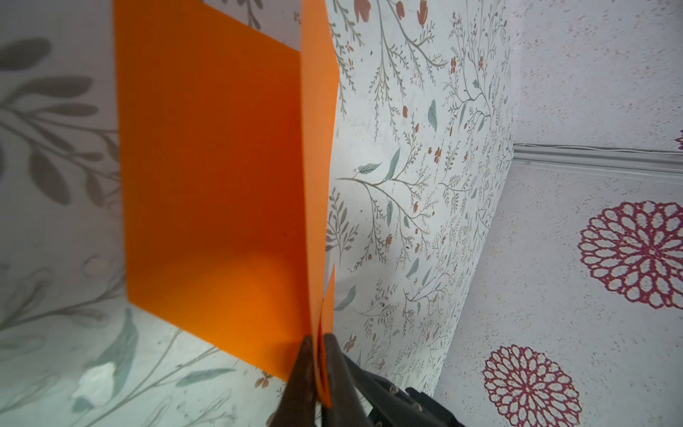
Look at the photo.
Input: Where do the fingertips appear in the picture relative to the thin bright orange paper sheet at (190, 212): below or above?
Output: Below
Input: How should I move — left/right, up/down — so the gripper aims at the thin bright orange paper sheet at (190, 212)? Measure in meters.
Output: Left by 0.049m; up by 0.046m
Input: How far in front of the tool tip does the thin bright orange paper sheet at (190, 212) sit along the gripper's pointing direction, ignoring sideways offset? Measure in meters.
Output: 0.021m
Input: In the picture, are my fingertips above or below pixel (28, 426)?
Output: Above
